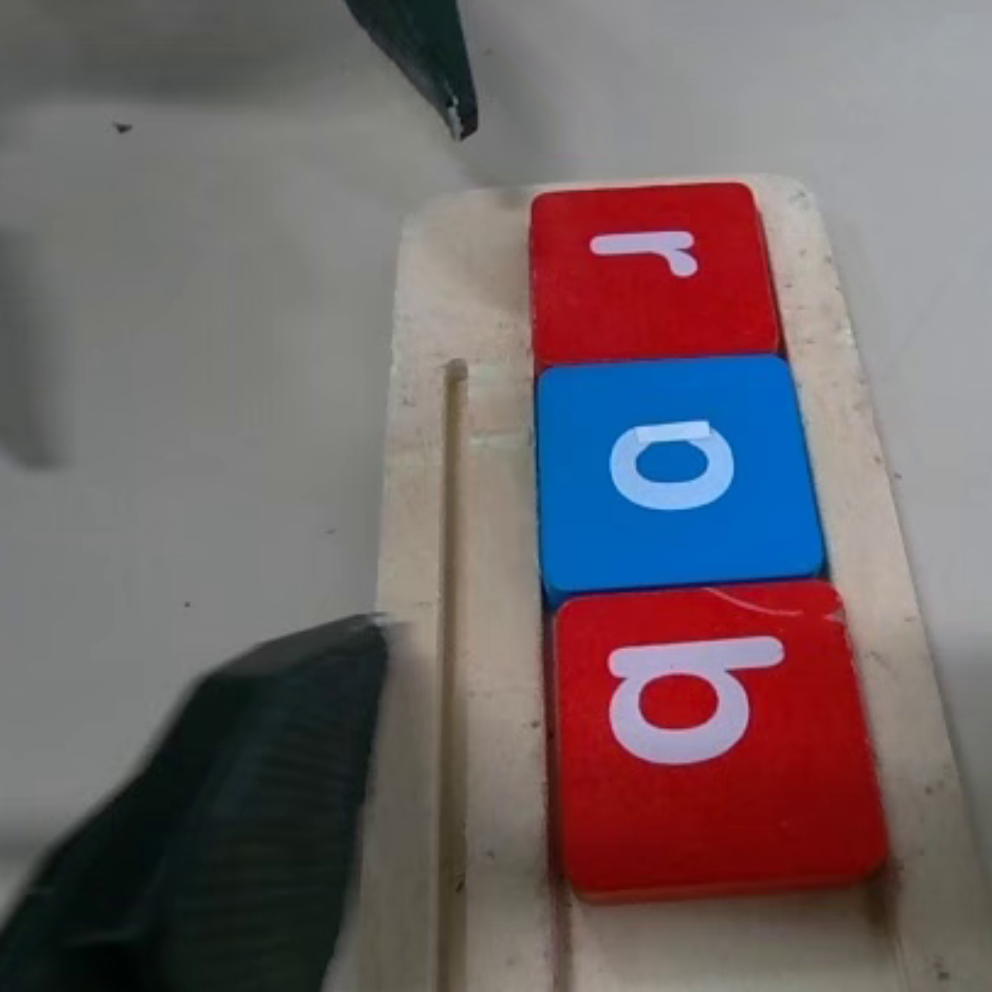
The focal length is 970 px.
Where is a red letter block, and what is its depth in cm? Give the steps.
Position in the image: (717, 773)
Opposite edges: (558, 753), (866, 729)
Span in pixels = √((866 - 558)² + (753 - 729)²) = 309 px
Physical span ≈ 3.0 cm
Depth = focal length · physical span / span in pixels = 970 · 3.0 / 309 = 9.4 cm
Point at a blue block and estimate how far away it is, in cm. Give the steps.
Position in the image: (676, 481)
Opposite edges: (540, 487), (804, 459)
Span in pixels = √((804 - 540)² + (487 - 459)²) = 265 px
Physical span ≈ 3.1 cm
Depth = focal length · physical span / span in pixels = 970 · 3.1 / 265 = 11.3 cm
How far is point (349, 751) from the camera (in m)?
0.085
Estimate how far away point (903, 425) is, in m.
0.126
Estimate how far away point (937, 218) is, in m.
0.145
